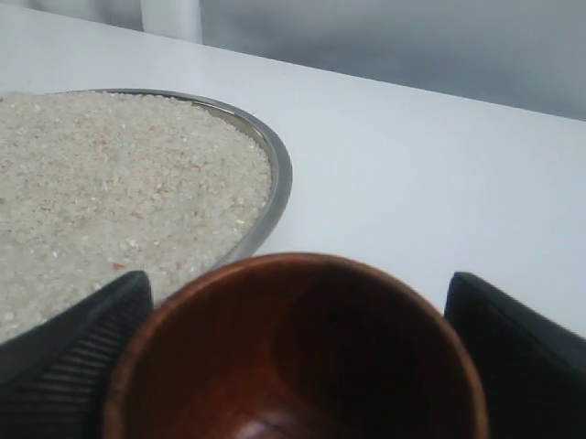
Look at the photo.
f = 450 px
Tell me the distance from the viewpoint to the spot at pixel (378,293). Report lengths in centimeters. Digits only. 10.5
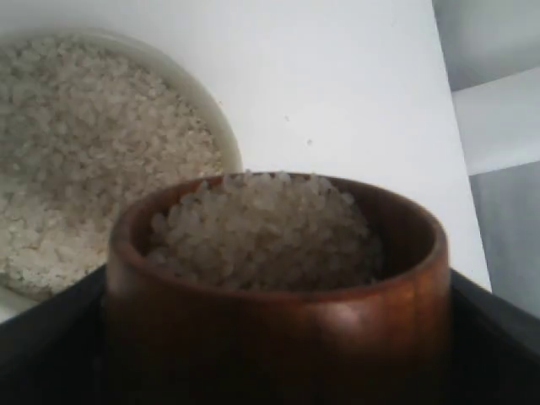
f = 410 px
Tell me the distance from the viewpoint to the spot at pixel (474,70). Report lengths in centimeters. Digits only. 40.9
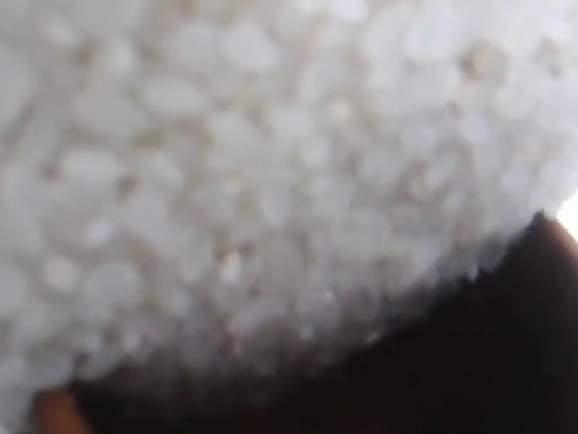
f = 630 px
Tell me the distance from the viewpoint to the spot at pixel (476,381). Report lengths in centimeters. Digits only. 10.4
